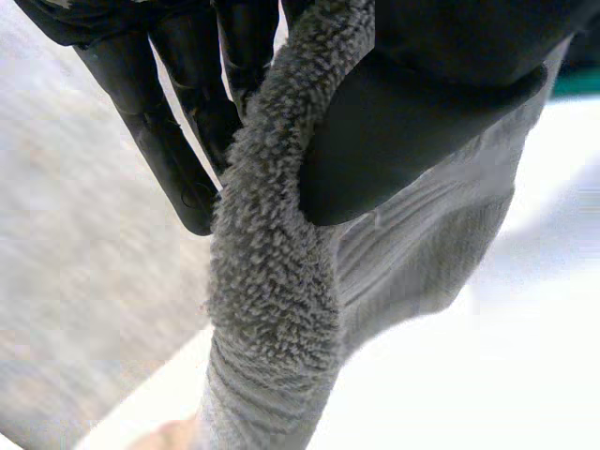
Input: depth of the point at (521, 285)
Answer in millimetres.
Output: 352 millimetres
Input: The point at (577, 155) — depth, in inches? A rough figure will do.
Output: 18 inches
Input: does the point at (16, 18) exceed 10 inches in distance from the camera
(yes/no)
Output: yes
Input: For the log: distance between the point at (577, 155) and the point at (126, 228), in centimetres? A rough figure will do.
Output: 67 centimetres
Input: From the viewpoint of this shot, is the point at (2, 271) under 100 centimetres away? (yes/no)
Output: yes
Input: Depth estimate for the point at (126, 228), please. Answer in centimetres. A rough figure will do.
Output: 62 centimetres
